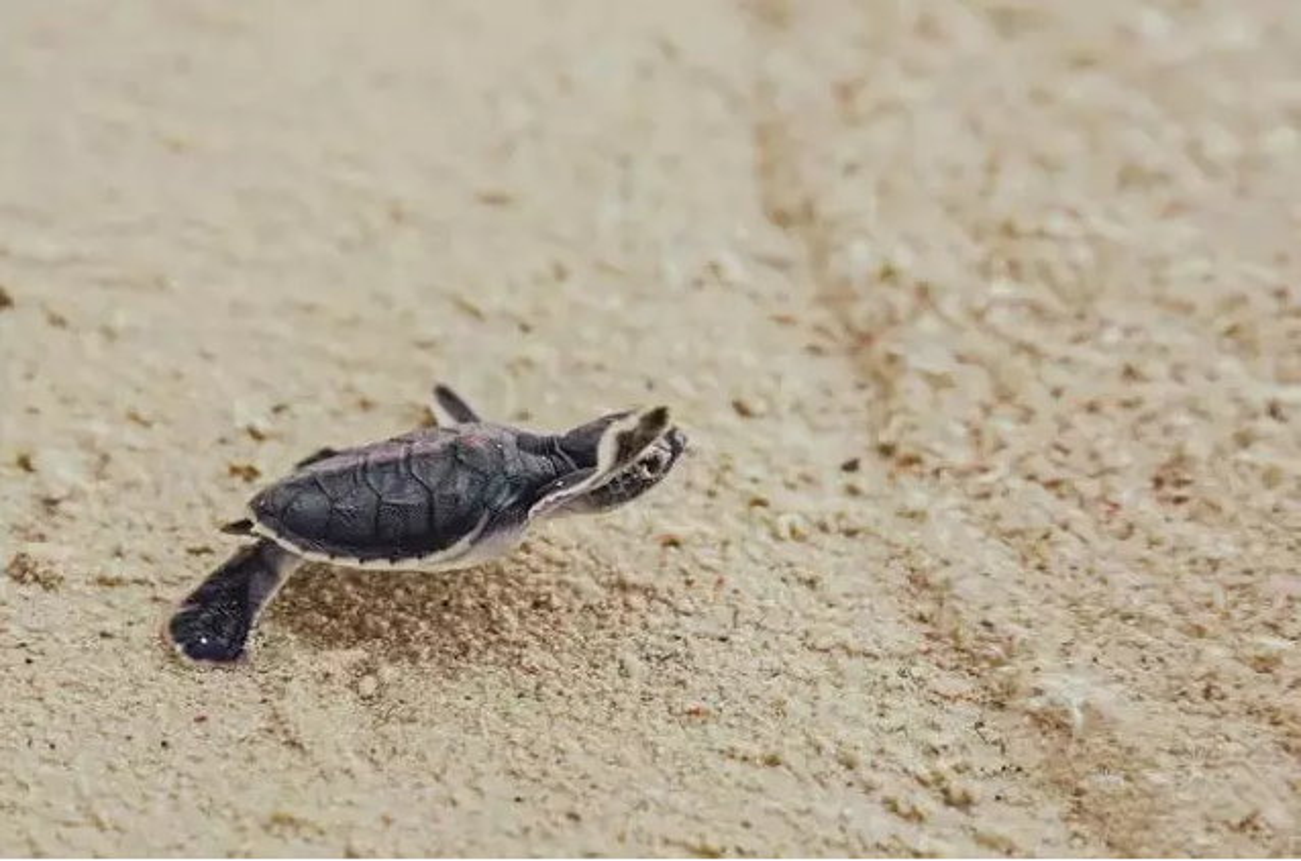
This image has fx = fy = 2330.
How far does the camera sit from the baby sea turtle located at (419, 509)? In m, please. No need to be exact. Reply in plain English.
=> The camera is separated from the baby sea turtle located at (419, 509) by 0.35m.
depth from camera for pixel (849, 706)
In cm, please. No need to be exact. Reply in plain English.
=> In camera coordinates, pixel (849, 706) has a depth of 36cm.
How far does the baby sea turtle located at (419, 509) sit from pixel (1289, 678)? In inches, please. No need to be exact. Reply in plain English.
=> The segment joining pixel (1289, 678) and the baby sea turtle located at (419, 509) has a length of 5in.
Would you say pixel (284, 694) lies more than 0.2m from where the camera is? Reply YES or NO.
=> YES
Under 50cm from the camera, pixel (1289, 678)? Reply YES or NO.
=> YES
